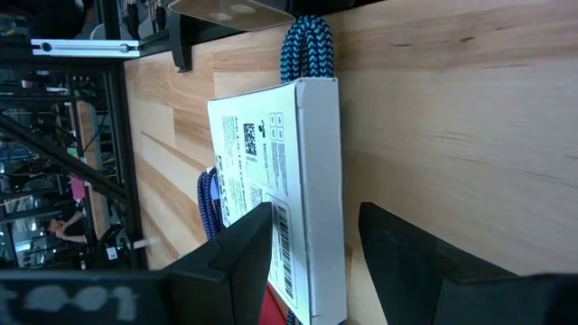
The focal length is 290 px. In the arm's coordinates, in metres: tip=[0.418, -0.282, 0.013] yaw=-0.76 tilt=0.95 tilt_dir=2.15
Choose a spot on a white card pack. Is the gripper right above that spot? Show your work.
White card pack: at (311, 270)
Going straight down, the gripper lands at: (318, 216)
Offset right in the picture ≈ 0.010 m (measured in the arm's xy plane; from this camera angle, the point appears left of the landing spot)
Offset up in the picture ≈ -0.014 m
Picture right, in the arm's axes = (cos(yaw), sin(yaw)) = (cos(-0.76), sin(-0.76)) = (0.725, -0.689)
Picture up, in the arm's axes = (-sin(yaw), cos(yaw)) = (0.689, 0.725)
Move = offset right × picture right + offset up × picture up = 0.010 × (0.725, -0.689) + (-0.014) × (0.689, 0.725) = (-0.002, -0.017) m
Goal = tip + move = (0.418, -0.282) + (-0.002, -0.017) = (0.416, -0.299) m
Length of the move = √((-0.002)² + (-0.017)²) = 0.017 m
Lined up (within 0.02 m)? 0.017 < 0.02, so yes
